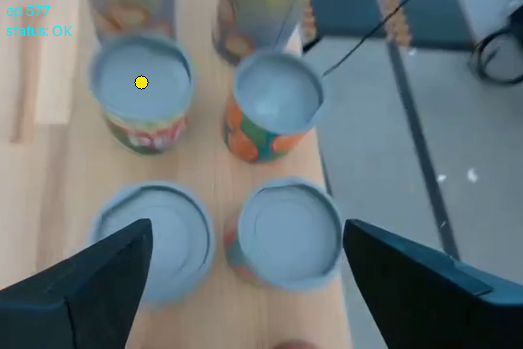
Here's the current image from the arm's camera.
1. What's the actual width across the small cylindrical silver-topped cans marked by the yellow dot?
Somewhere near 5.8 cm.
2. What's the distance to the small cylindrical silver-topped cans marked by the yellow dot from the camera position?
19.2 cm or so.
